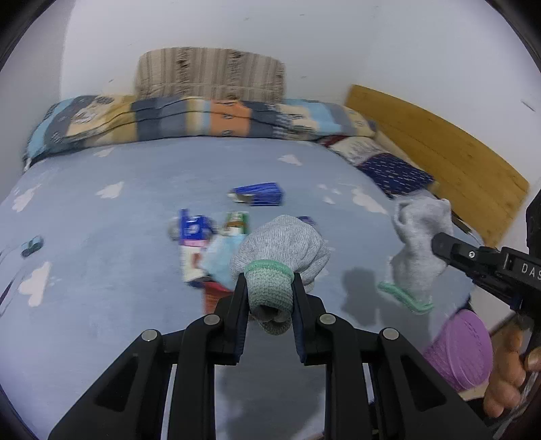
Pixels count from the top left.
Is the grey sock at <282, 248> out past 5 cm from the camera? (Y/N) Y
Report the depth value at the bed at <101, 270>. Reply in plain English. Relative to the camera, the bed at <101, 270> sits at a depth of 23.9 cm.
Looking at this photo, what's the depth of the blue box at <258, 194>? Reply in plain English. The estimated depth of the blue box at <258, 194> from the camera is 42.2 cm.
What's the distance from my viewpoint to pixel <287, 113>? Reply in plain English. From the viewpoint of this photo, pixel <287, 113> is 83.4 cm away.
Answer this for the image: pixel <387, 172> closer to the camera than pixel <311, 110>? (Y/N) Y
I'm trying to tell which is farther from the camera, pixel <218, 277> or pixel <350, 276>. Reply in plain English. In this photo, of pixel <218, 277> and pixel <350, 276>, the more distant one is pixel <350, 276>.
